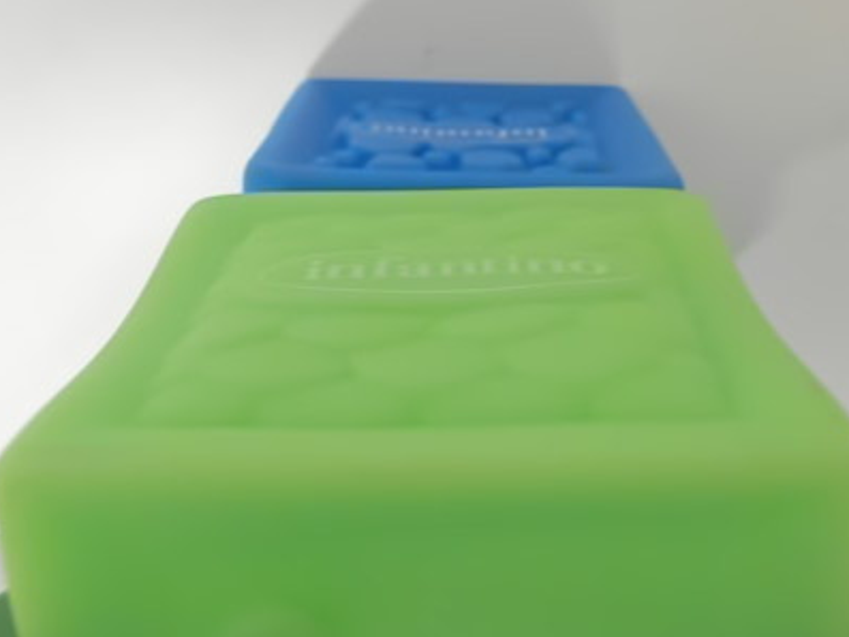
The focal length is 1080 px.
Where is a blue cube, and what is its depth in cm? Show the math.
Pixel: (345, 135)
Edges: (267, 135), (650, 132)
Apparent span = √((650 − 267)² + (135 − 132)²) = 383 px
Real span ≈ 5.3 cm
Depth = focal length × real span ÷ apparent span = 1080 × 5.3 ÷ 383 = 14.9 cm
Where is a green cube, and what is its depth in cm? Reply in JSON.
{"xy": [306, 514], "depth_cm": 7.0}
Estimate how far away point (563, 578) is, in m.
0.072
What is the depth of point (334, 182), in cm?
13.1
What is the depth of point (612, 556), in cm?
7.2
